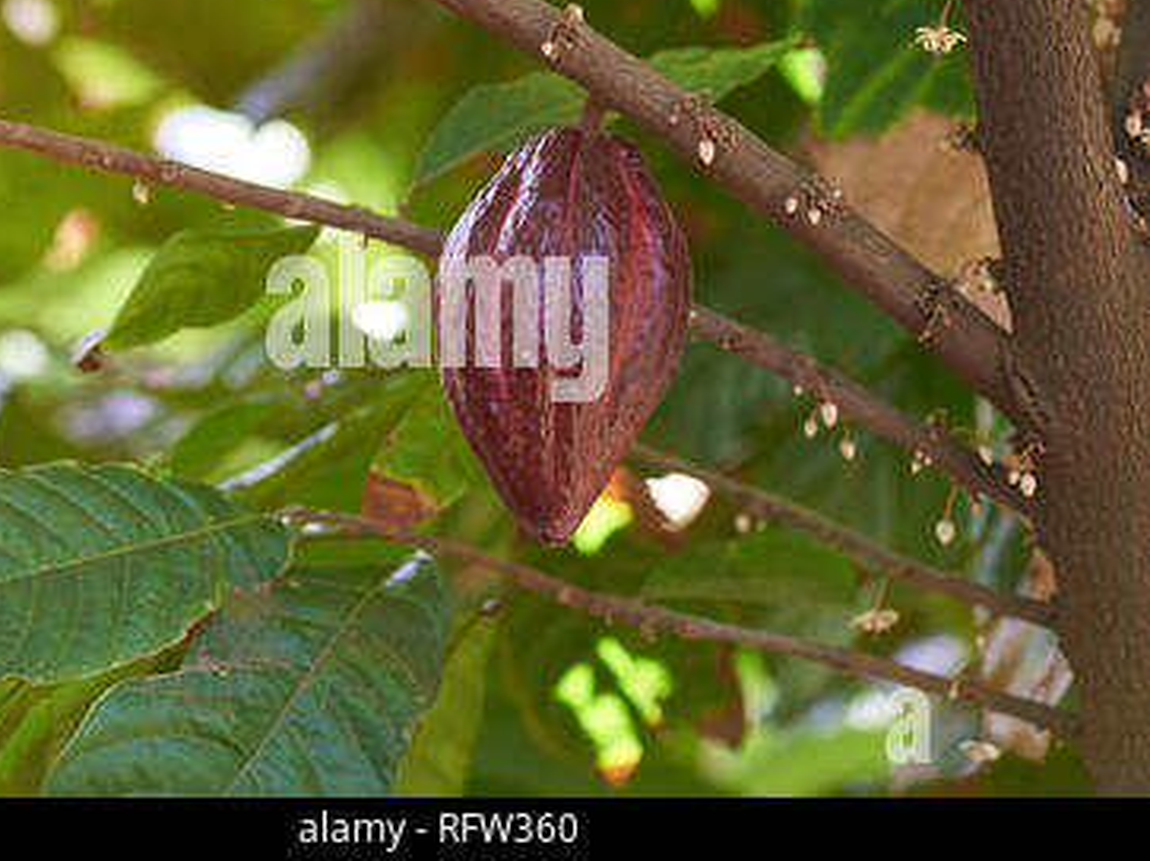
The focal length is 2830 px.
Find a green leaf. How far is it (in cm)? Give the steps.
Pixel: (277, 694)
Endpoints: (49, 789), (445, 622)
Size in pixels = √((445 - 49)² + (789 - 622)²) = 430 px
Physical size ≈ 14.9 cm
Distance from the camera = focal length × physical size / size in pixels = 2830 × 14.9 / 430 = 98.1 cm
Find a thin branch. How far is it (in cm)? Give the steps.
Pixel: (708, 628)
Endpoints: (283, 514), (1075, 723)
Size in pixels = √((1075 - 283)² + (723 - 514)²) = 819 px
Physical size ≈ 30.5 cm
Distance from the camera = focal length × physical size / size in pixels = 2830 × 30.5 / 819 = 105.4 cm
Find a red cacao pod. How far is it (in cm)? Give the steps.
Pixel: (578, 302)
Endpoints: (536, 536), (584, 128)
Size in pixels = √((584 - 536)² + (536 - 128)²) = 411 px
Physical size ≈ 13.2 cm
Distance from the camera = focal length × physical size / size in pixels = 2830 × 13.2 / 411 = 90.9 cm
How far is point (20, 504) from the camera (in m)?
1.008
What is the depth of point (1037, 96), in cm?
91.5
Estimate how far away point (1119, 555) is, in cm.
94.4
